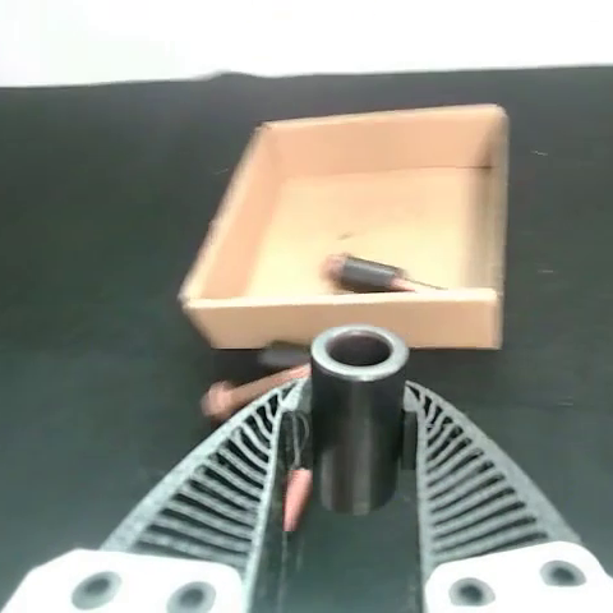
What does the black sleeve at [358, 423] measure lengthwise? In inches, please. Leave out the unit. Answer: 1.6
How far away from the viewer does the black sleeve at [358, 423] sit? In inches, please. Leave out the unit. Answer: 4.5
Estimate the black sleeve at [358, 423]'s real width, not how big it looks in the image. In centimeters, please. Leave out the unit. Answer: 1.9
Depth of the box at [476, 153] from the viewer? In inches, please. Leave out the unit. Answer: 14.8
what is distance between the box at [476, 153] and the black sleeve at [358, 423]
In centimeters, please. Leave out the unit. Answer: 29.6
